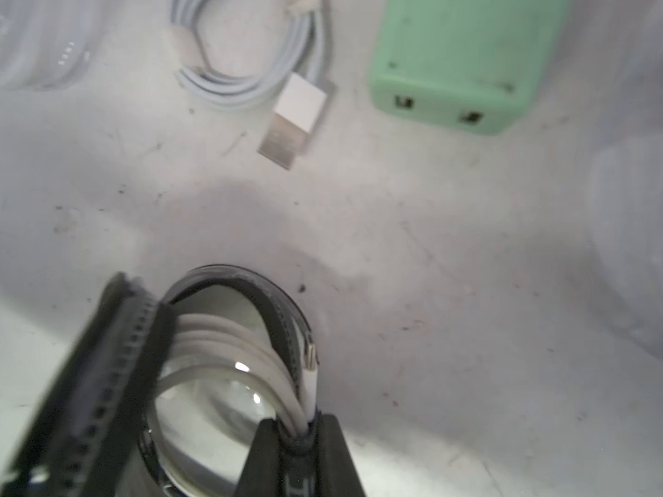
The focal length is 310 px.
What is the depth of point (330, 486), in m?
0.068
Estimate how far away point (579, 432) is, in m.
0.096
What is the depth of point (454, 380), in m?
0.106
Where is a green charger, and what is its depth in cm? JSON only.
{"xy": [466, 37], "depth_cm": 7.4}
